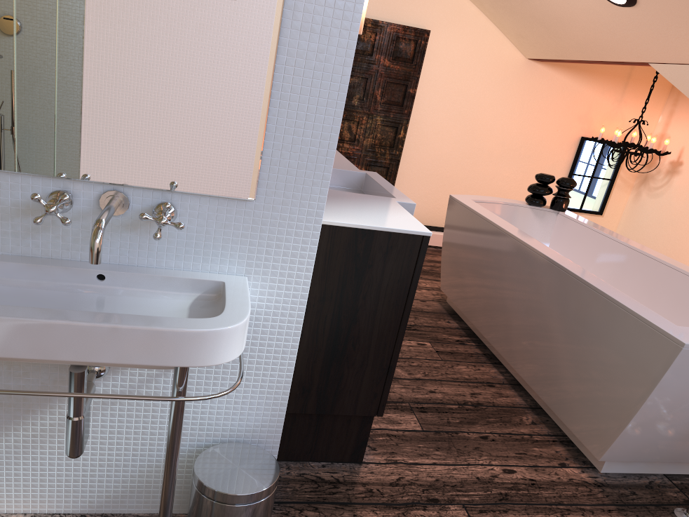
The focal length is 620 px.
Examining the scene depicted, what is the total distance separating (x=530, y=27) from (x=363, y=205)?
300 cm

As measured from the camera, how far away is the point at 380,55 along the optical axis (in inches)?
186

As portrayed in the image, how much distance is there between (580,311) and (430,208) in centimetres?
297

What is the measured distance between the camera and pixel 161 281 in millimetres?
1413

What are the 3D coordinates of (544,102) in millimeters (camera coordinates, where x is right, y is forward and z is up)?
(1628, 5127, 1272)

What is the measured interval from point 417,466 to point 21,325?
58.9 inches

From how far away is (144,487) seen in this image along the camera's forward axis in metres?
1.71

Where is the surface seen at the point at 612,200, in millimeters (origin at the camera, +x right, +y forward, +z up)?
(2379, 5556, 515)

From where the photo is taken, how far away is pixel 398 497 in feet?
6.55

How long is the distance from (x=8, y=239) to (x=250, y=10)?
0.72 m

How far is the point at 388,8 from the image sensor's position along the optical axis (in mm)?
4680

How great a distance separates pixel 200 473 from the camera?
1.51m

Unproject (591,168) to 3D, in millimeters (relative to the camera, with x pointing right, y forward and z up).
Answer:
(2135, 5406, 772)

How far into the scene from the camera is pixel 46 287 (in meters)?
1.36

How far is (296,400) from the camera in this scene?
1967 millimetres

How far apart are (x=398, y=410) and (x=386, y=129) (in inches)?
113

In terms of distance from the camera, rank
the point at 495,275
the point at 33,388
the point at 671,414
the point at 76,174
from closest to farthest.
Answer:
the point at 76,174, the point at 33,388, the point at 671,414, the point at 495,275

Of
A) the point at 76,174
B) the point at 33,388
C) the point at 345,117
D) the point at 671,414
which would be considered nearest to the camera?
the point at 76,174

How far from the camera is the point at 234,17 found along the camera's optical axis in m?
1.29

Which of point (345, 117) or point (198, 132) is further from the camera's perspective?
point (345, 117)

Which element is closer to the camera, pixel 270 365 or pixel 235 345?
pixel 235 345

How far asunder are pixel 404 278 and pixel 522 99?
3712mm

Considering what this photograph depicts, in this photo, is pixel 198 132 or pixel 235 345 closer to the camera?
pixel 235 345
